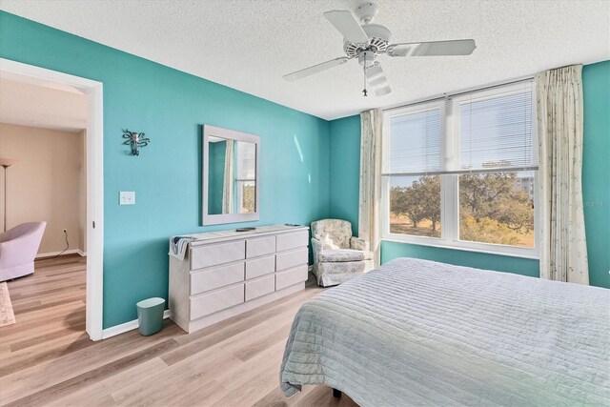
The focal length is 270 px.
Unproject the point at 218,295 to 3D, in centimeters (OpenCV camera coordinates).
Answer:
(-87, 93, 275)

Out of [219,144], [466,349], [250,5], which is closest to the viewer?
[466,349]

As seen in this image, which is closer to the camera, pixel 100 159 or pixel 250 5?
pixel 250 5

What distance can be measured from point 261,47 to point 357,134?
2.42 metres

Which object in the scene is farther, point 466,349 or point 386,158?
point 386,158

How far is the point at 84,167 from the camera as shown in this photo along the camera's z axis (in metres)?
5.64

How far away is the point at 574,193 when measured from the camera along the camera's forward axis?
2.66 metres

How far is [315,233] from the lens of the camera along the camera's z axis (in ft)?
14.0

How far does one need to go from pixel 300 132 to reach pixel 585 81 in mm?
3265

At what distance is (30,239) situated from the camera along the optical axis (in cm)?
403

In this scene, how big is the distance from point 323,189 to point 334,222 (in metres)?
0.65

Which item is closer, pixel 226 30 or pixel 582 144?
pixel 226 30

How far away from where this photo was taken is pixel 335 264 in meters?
3.78

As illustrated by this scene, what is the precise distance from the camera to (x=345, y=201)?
4.60 metres

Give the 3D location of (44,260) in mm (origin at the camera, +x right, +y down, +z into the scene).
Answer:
(-4812, 1056, 5051)

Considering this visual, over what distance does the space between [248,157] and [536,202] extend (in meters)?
3.39

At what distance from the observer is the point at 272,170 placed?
3906 millimetres

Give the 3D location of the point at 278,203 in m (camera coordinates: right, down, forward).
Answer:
(-0.38, 0.00, 4.01)

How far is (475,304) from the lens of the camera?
5.21 feet

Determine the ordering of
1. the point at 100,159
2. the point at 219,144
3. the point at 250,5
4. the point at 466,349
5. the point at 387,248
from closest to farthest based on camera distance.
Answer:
1. the point at 466,349
2. the point at 250,5
3. the point at 100,159
4. the point at 219,144
5. the point at 387,248

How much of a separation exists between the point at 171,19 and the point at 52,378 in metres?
2.68

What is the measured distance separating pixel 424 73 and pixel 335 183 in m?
2.24

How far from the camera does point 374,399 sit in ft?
4.07
